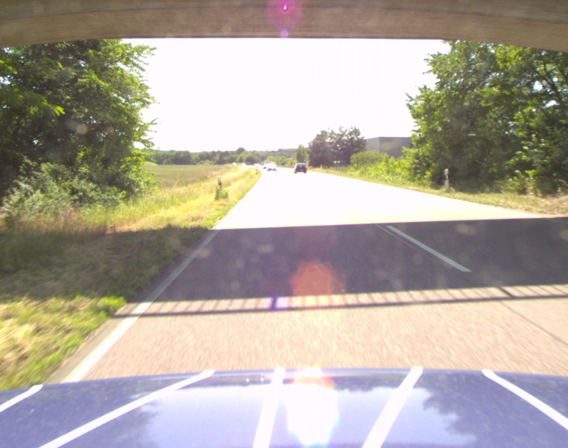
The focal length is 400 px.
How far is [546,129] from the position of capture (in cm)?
1458

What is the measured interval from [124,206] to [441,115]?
18049 mm

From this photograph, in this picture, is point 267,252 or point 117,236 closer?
point 267,252

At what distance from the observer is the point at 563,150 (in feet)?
46.4

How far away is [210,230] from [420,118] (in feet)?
62.2

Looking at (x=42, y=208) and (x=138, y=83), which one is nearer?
(x=42, y=208)

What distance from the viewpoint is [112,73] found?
16.5 m

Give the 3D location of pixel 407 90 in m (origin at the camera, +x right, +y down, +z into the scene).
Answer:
(8.15, -8.85, 25.80)

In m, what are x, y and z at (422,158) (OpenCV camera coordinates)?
(9.27, -4.44, 26.82)

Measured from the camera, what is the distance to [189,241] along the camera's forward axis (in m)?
8.64

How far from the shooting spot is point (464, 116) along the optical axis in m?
20.6

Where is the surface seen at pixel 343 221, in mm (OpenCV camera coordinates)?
(1648, -127, 11333)

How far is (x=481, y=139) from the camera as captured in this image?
18.9 meters

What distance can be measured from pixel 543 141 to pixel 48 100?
19154mm

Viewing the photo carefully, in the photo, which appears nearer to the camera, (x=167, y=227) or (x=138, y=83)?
(x=167, y=227)

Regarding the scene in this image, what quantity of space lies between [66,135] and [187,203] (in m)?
5.22

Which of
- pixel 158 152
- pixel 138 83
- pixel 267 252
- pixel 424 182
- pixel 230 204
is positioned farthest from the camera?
pixel 424 182

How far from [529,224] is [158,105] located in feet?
52.0

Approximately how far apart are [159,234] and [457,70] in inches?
680

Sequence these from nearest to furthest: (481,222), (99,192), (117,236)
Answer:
(117,236), (481,222), (99,192)

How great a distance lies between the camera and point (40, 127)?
14317mm

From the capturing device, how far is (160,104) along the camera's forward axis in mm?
18842

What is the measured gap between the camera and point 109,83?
51.4 feet
